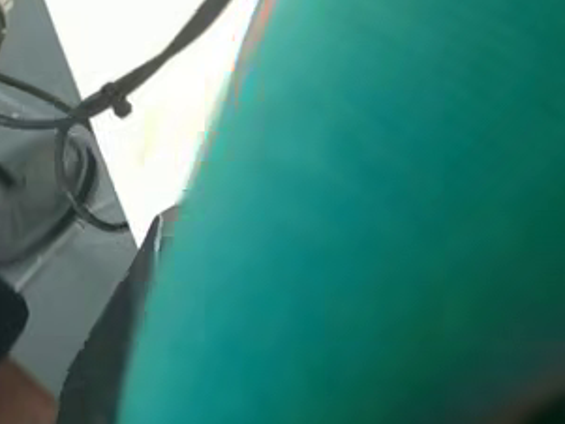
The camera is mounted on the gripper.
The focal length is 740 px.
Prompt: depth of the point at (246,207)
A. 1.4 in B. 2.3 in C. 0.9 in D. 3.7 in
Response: B. 2.3 in

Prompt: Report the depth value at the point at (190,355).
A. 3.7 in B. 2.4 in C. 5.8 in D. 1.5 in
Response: B. 2.4 in

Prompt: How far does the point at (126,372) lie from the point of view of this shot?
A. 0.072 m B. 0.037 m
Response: A. 0.072 m

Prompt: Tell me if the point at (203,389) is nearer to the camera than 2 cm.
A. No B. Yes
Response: A. No

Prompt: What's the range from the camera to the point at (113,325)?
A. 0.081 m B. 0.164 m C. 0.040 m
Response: A. 0.081 m

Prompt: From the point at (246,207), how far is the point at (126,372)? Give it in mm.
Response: 24 mm

